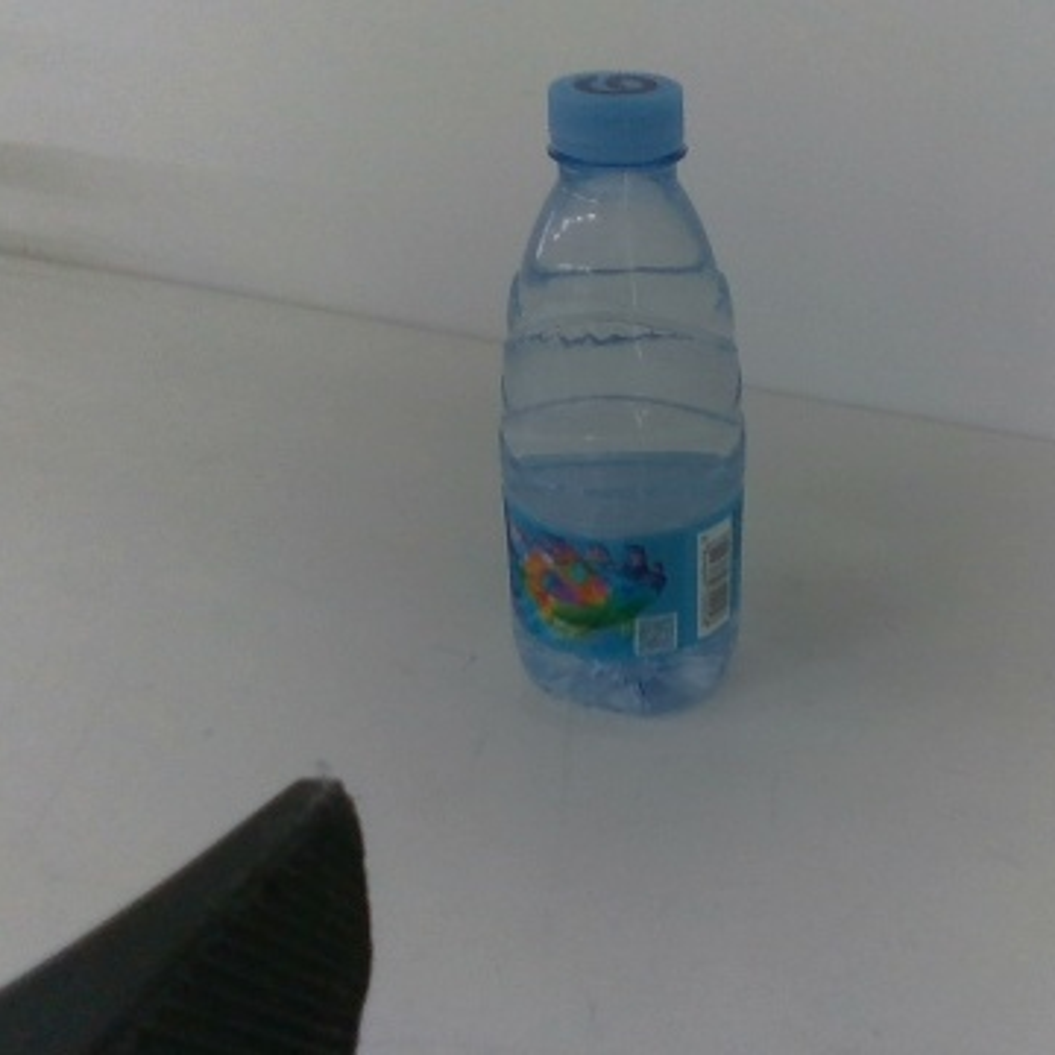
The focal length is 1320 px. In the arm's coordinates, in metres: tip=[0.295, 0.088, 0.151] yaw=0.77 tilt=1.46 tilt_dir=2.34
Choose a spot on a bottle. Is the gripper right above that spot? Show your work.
Bottle: pixel (619, 429)
Going straight down, the gripper lands: below the picture
Error right in the picture: about -0.024 m
Error up in the picture: about 0.209 m
Picture right, in the arm's axes = (cos(yaw), sin(yaw)) = (cos(0.77), sin(0.77)) = (0.718, 0.696)
Picture up, in the arm's axes = (-sin(yaw), cos(yaw)) = (-0.696, 0.718)
Move = error right * picture right + error up * picture up = -0.024 * (0.718, 0.696) + 0.209 * (-0.696, 0.718) = (-0.163, 0.133) m
New position = tip + move = (0.295, 0.088) + (-0.163, 0.133) = (0.132, 0.221) m
Distance to move = sqrt((-0.163)^2 + 0.133^2) = 0.210 m
Lined up (within 0.02 m)? 0.210 >= 0.02, so no
